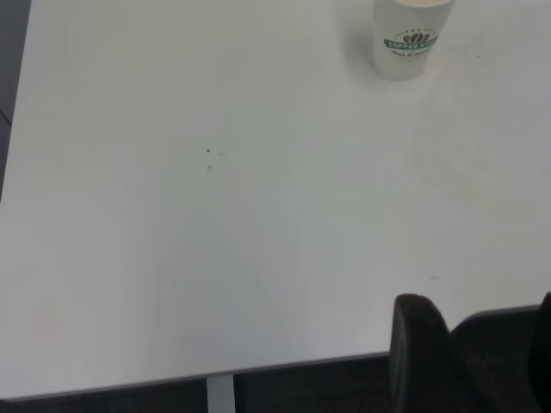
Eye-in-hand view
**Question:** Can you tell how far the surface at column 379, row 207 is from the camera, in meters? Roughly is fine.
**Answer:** About 0.53 meters

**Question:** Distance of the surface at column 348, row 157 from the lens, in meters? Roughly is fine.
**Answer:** About 0.55 meters

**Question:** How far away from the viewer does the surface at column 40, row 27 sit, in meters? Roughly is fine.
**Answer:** About 0.65 meters

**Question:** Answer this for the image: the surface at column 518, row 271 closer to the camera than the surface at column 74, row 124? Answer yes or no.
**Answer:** Yes

